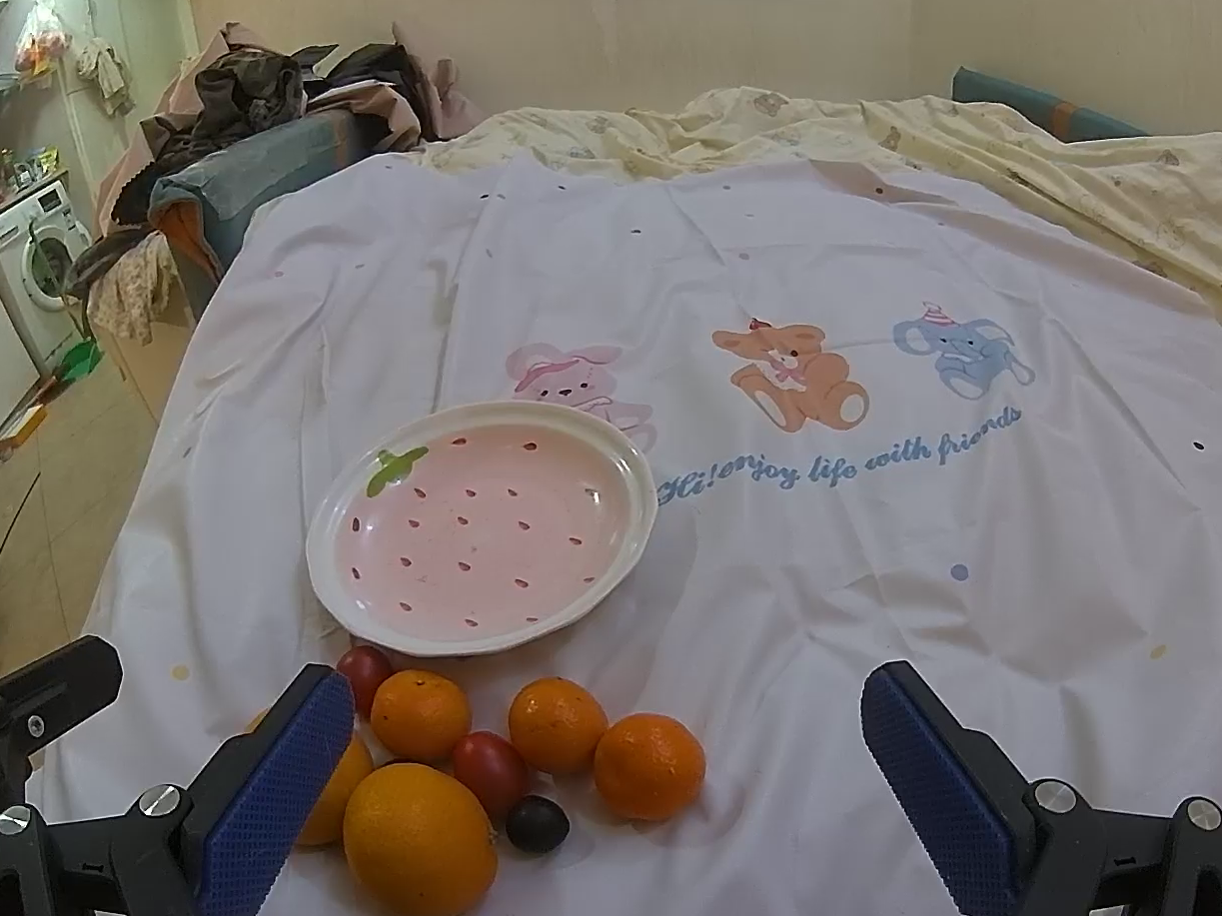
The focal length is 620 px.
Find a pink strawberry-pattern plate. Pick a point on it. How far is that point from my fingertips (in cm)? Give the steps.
Where the fingertips would meet: pixel (615, 664), depth ≈ 12.9 cm
Pink strawberry-pattern plate: pixel (486, 525), depth ≈ 36.2 cm
Ahead = object depth - fingertip depth = 36.2 - 12.9 = 23.3 cm
Right of the fingertips ≈ -7.5 cm
Down from the fingertips ≈ -1.8 cm
Distance = √(ahead² + right² + down²) = √(23.3² + (-7.5)² + (-1.8)²) = 24.5 cm
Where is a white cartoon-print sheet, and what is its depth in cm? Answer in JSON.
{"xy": [930, 431], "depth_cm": 37.6}
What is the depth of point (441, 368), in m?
0.466
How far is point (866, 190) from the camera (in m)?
0.748
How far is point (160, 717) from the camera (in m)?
0.239
